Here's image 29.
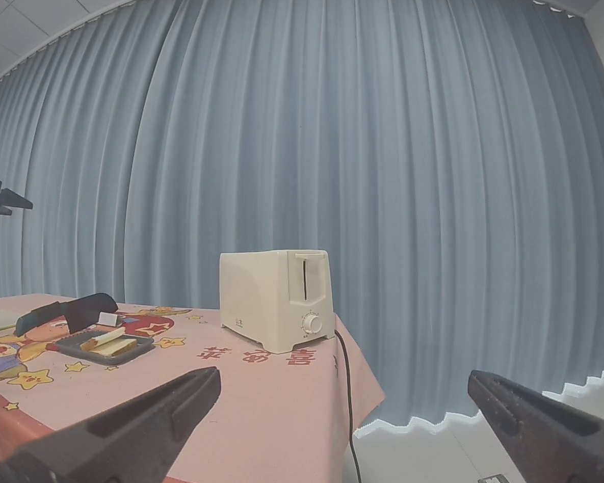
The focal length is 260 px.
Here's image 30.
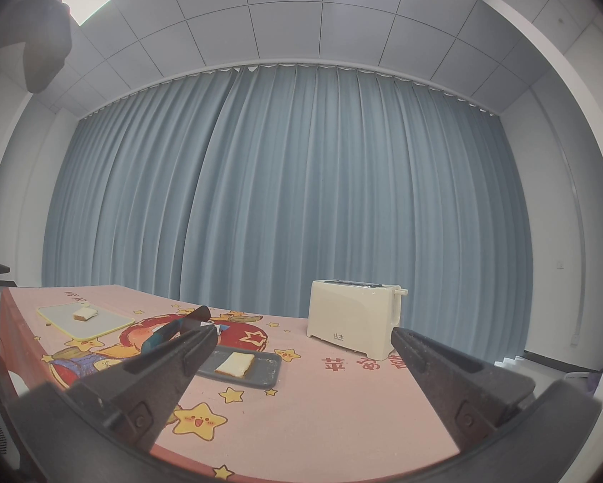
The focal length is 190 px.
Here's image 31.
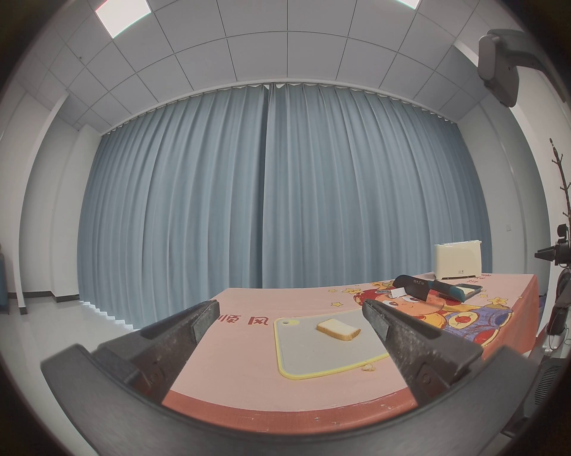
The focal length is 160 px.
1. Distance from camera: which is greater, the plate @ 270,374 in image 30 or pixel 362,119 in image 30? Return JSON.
{"value": "pixel 362,119 in image 30"}
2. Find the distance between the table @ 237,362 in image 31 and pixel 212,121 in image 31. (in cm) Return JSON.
{"value_cm": 197}
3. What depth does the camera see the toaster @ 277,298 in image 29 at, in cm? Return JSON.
{"value_cm": 40}
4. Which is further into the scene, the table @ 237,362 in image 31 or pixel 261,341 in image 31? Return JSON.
{"value": "pixel 261,341 in image 31"}
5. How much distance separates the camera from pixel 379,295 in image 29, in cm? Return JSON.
{"value_cm": 119}
